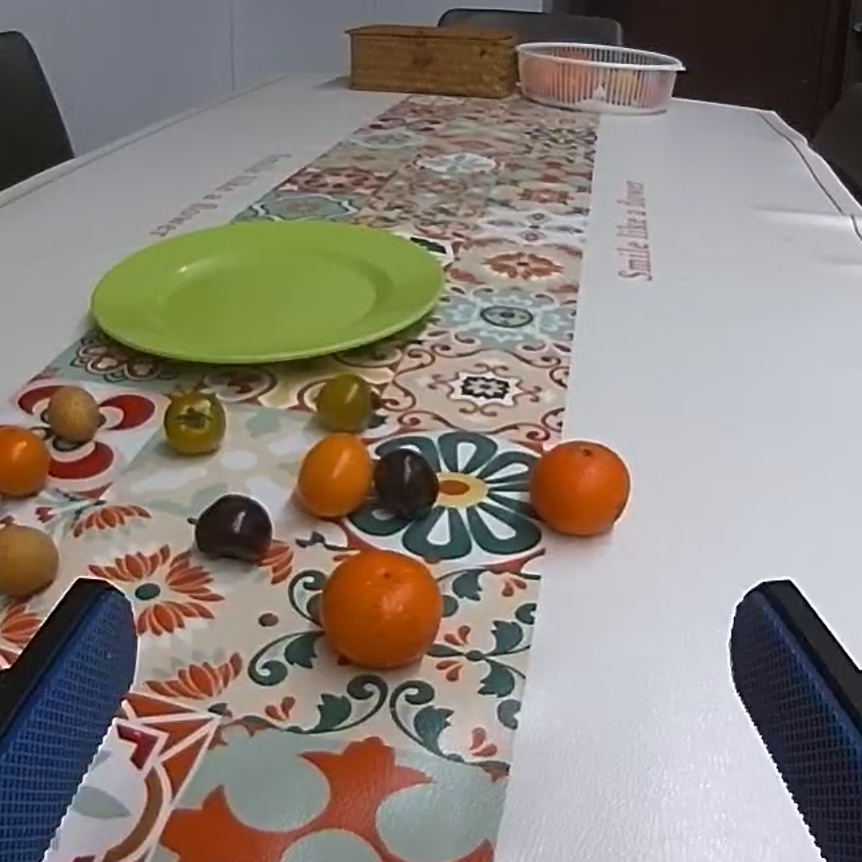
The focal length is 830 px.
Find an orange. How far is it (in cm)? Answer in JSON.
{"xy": [380, 603], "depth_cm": 25.0}
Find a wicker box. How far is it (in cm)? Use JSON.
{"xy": [388, 56], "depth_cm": 122.1}
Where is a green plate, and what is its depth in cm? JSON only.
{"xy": [239, 291], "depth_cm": 52.0}
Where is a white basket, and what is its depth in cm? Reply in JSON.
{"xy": [558, 74], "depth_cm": 115.7}
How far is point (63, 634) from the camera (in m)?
0.093
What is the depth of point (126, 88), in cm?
169.8
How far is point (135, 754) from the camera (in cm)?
22.0
